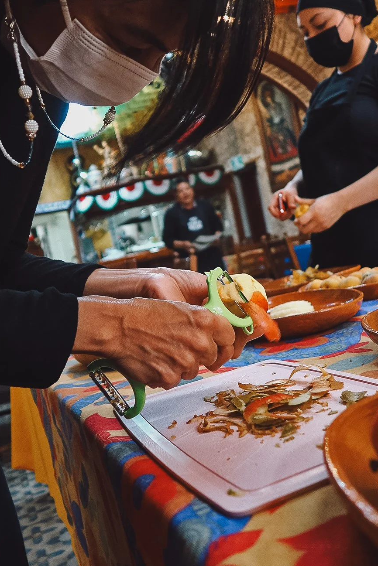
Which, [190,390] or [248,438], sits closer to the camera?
[248,438]

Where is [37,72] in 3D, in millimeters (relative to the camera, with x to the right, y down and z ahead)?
(-271, -379, 957)

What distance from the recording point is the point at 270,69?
867cm

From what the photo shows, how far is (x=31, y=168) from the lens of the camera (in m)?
1.04

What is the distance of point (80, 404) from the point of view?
107 cm

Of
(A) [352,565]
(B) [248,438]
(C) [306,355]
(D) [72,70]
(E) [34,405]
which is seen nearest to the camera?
(A) [352,565]

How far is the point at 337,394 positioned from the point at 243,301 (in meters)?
0.24

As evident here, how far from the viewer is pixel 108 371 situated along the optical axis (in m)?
1.31

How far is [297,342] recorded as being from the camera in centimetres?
130

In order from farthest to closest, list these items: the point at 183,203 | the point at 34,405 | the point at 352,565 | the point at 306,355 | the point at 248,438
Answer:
the point at 183,203
the point at 34,405
the point at 306,355
the point at 248,438
the point at 352,565

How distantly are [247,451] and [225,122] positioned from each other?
63 cm

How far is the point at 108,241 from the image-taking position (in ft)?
48.8

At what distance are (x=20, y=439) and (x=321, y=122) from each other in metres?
1.88

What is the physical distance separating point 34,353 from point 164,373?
18cm

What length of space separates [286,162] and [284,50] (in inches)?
136

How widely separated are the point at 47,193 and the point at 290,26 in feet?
32.9

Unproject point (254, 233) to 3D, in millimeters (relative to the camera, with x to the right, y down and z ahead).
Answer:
(1799, -1346, 14454)

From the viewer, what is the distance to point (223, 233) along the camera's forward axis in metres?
14.3

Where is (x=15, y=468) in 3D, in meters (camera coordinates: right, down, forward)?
(-0.78, 0.83, 2.44)

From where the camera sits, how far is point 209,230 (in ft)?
25.7

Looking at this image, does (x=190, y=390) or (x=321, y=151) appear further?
(x=321, y=151)

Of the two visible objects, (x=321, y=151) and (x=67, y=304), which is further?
(x=321, y=151)

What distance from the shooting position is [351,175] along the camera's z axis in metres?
2.18
